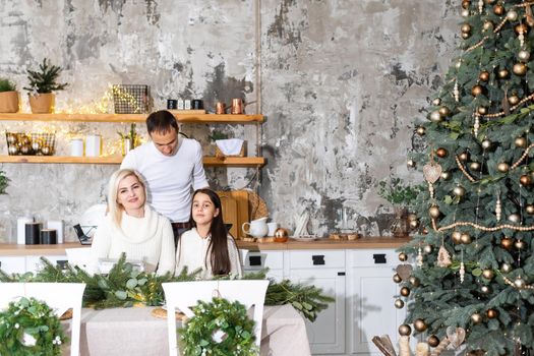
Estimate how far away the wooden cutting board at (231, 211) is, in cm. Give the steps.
Opposite edges: (229, 190), (240, 238)
Actual size ≈ 38.3 cm
Size in pixels = √((240 - 229)² + (238 - 190)²) = 49 px
Focal length ≈ 780 px
Distance from the camera = focal length × actual size / size in pixels = 780 × 38.3 / 49 = 609.7 cm
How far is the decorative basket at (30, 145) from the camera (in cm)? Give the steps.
Opposite edges: (6, 143), (55, 143)
Actual size ≈ 36.7 cm
Size in pixels = 55 - 6 = 49 px
Distance from the camera = focal length × actual size / size in pixels = 780 × 36.7 / 49 = 584.2 cm
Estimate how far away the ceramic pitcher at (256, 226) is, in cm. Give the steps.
Opposite edges: (242, 227), (268, 227)
Actual size ≈ 19.7 cm
Size in pixels = 268 - 242 = 26 px
Distance from the camera = focal length × actual size / size in pixels = 780 × 19.7 / 26 = 591.0 cm
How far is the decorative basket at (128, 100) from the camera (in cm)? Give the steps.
Opposite edges: (112, 98), (150, 99)
Actual size ≈ 28.5 cm
Size in pixels = √((150 - 112)² + (99 - 98)²) = 38 px
Distance from the camera = focal length × actual size / size in pixels = 780 × 28.5 / 38 = 585.0 cm
